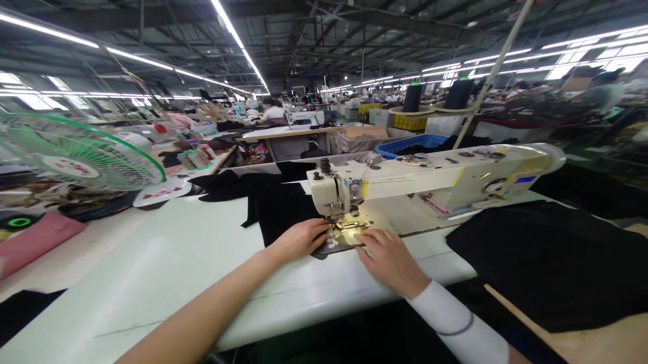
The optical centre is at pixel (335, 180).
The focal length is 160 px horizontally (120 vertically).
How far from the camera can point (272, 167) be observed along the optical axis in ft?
3.42

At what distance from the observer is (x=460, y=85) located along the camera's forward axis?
1.576ft

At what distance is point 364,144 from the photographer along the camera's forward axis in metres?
1.40

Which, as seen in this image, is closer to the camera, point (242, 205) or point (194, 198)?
point (242, 205)

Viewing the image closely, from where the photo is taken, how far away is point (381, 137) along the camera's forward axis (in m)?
1.71

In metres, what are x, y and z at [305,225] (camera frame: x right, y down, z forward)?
(-0.068, 0.136, 0.361)

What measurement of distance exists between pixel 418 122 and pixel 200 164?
477.8 centimetres

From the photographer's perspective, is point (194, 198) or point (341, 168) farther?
point (194, 198)

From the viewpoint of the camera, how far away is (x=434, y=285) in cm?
24.3

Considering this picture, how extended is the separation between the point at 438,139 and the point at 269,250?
1.66 meters

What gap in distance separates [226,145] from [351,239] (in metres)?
1.50

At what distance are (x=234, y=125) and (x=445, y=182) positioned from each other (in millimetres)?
2975

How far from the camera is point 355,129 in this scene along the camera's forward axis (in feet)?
5.77

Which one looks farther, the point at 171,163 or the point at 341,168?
the point at 171,163

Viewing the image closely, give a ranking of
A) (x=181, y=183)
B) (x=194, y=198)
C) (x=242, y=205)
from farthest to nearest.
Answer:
(x=181, y=183), (x=194, y=198), (x=242, y=205)

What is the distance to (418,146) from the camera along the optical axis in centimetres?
143.5

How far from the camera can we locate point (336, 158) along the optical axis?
113.0 cm

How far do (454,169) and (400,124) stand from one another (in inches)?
208.45

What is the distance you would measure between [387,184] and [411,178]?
5.1 cm

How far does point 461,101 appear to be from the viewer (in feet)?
1.70

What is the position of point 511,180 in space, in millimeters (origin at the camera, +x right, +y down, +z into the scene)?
(420, -2, 375)

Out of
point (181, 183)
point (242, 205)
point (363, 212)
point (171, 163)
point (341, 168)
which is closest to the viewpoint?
point (341, 168)

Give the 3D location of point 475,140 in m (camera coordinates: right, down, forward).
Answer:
(1.000, -0.392, 1.126)
